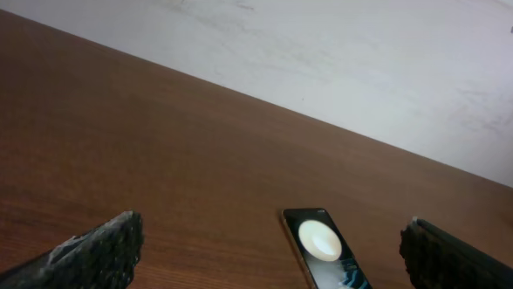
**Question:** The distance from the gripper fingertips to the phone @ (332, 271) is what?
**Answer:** 24.7 cm

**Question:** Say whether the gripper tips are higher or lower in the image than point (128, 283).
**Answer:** higher

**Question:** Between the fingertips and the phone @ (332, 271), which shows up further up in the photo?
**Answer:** the fingertips

